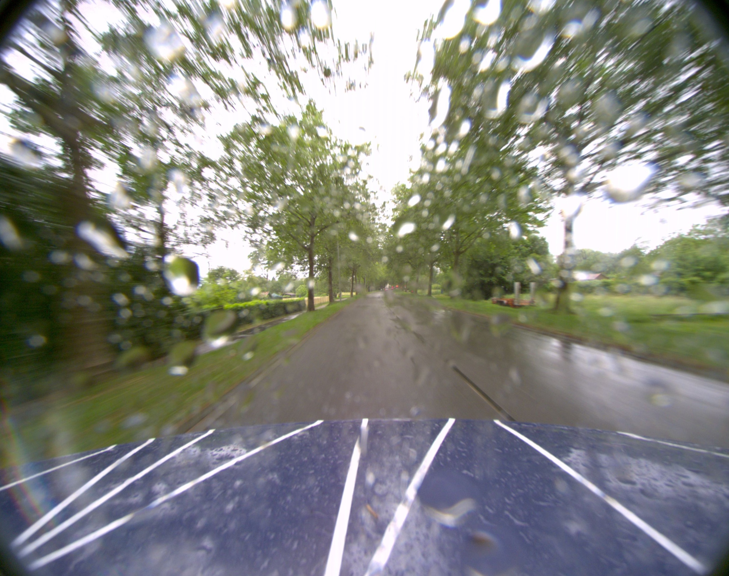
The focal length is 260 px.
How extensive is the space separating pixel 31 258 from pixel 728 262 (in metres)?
51.2

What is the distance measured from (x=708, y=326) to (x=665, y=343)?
11.9 metres

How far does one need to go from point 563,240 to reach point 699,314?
9.87 m

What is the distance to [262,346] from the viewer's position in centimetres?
768

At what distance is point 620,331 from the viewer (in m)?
7.16

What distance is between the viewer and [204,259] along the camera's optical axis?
17.0 meters

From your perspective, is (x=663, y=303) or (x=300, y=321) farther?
(x=663, y=303)

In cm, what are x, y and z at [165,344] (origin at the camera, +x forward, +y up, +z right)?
(1178, -249, -921)

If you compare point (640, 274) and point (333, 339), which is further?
point (640, 274)

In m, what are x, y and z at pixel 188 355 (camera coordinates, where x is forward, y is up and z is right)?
(12.44, -3.16, -8.60)

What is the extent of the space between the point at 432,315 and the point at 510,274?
25.7 m

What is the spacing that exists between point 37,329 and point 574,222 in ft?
64.0

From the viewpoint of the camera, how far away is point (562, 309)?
11.8 m

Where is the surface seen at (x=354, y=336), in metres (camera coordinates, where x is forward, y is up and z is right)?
(9.16, -1.63, -0.41)

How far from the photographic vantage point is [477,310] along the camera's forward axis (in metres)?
13.6

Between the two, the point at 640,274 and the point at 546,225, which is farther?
the point at 640,274

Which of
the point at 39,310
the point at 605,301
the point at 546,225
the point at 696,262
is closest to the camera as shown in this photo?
the point at 39,310

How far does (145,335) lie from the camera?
430 inches

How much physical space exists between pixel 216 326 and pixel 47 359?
1083 centimetres

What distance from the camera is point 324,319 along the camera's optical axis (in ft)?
44.8

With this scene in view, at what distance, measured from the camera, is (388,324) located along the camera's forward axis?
450 inches

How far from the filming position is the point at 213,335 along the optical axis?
1779 cm

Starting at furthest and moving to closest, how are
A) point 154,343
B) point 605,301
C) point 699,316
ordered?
point 605,301 > point 699,316 > point 154,343
